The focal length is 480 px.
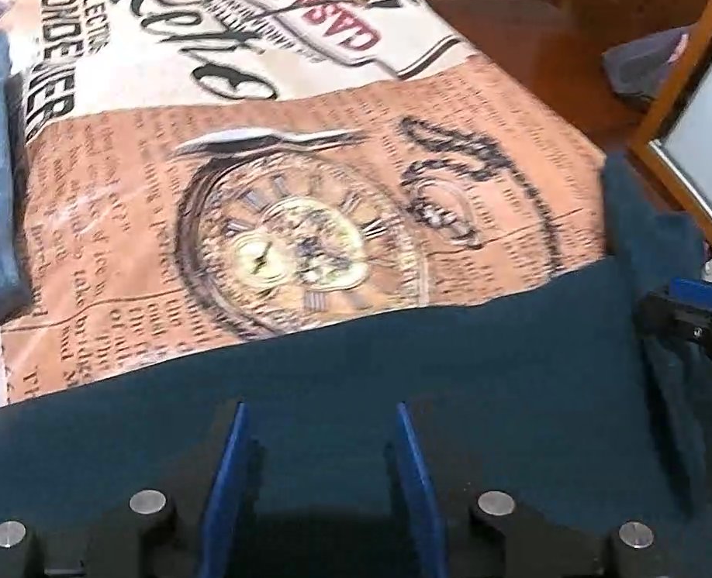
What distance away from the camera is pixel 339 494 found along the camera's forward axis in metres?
0.140

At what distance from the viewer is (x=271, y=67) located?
33.1 cm

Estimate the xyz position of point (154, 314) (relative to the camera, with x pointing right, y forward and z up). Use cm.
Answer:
(-8.4, 18.7, -1.1)

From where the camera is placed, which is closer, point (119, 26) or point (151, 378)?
point (151, 378)

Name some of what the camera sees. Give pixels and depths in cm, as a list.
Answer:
- newspaper-and-pocket-watch print bedspread (306, 182): 25.7 cm

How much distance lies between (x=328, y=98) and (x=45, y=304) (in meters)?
0.235

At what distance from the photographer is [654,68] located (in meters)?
1.271

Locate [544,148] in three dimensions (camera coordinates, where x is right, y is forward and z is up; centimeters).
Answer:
(13.6, 31.1, 10.0)

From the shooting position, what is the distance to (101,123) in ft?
0.814

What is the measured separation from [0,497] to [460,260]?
248 millimetres

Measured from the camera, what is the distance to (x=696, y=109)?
977mm

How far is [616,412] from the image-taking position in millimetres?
185

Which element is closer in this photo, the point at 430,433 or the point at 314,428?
the point at 430,433

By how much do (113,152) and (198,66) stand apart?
0.376ft

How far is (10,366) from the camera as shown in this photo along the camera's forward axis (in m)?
0.160

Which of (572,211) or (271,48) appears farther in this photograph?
(271,48)

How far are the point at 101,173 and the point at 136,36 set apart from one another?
198 millimetres

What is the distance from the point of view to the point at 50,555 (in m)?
0.060
